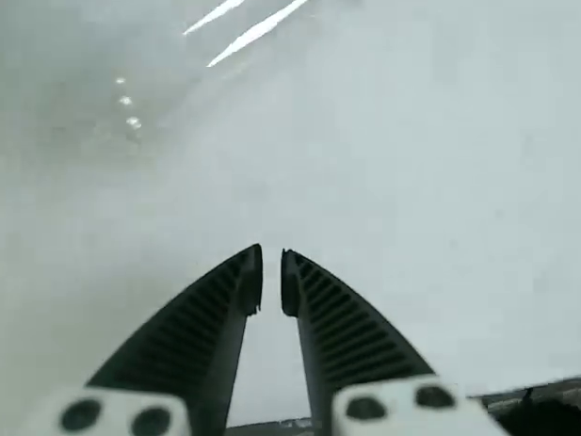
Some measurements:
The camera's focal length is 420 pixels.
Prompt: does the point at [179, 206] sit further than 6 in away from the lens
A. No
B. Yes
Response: B

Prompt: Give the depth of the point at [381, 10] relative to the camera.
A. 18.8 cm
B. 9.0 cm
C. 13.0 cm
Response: A

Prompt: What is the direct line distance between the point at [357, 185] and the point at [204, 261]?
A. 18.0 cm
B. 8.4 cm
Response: B

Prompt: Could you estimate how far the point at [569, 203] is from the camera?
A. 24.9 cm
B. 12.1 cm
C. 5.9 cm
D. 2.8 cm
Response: A

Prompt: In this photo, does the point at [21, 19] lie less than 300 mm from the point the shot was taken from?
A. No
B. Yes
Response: B

